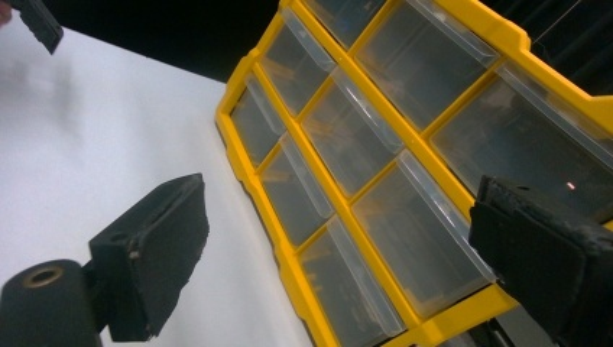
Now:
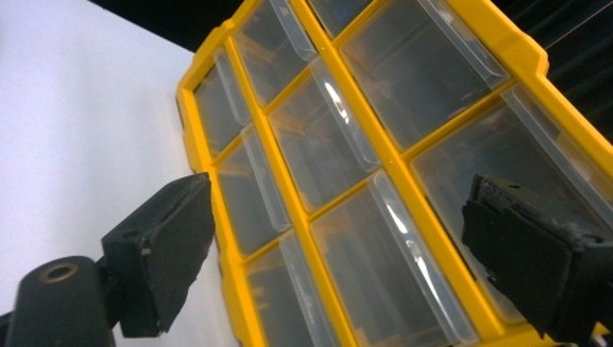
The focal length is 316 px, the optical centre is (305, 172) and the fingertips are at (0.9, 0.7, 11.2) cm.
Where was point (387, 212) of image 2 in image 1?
[418, 184]
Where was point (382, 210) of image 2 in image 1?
[413, 183]
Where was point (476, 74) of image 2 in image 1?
[472, 58]
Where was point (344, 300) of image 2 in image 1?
[391, 266]
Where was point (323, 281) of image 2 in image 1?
[370, 253]
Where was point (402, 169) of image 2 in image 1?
[423, 146]
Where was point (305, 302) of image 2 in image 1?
[357, 273]
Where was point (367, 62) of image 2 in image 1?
[379, 65]
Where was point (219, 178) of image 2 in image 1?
[263, 184]
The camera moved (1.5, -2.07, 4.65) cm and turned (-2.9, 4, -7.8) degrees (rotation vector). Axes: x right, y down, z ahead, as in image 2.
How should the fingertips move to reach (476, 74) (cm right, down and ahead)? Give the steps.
Match in image 1: (472, 58)
Lens distortion: small, but the parallax is too slight for a reliable depth
Depth ~ 19.9 cm
Right of the camera ~ 10.9 cm
Down from the camera ~ -6.3 cm
From the fingertips = (right, down, depth) - fingertips = (10.9, -6.3, 19.9) - (0.9, 0.7, 11.2) = (10.0, -7.0, 8.7) cm
Between the fingers? no
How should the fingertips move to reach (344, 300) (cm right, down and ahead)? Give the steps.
Match in image 1: (391, 266)
Lens distortion: small
With the camera's turn undone = (391, 266) rotated by (2.9, -4, 7.8) degrees = (355, 257)
Parallax in y = 257 - 300 = -43 px
Pixels from centre = 257 - 172 = 85 px
Depth = (focal length * move down - pixels from centre * move ahead) / parallax = (316 * (-2.07) - 85 * 4.65) / (-43) = (-654.12 - 395.25) / (-43) = -1049.37 / (-43) = 24.4 cm
Right of the camera = (x - centre x) * depth / focal length = (344 - 305) * 24.4 / 316 = 3.0 cm
Down from the camera = (y - centre y) * depth / focal length = (300 - 172) * 24.4 / 316 = 9.9 cm
From the fingertips = (right, down, depth) - fingertips = (3.0, 9.9, 24.4) - (0.9, 0.7, 11.2) = (2.1, 9.2, 13.2) cm
Between the fingers? no
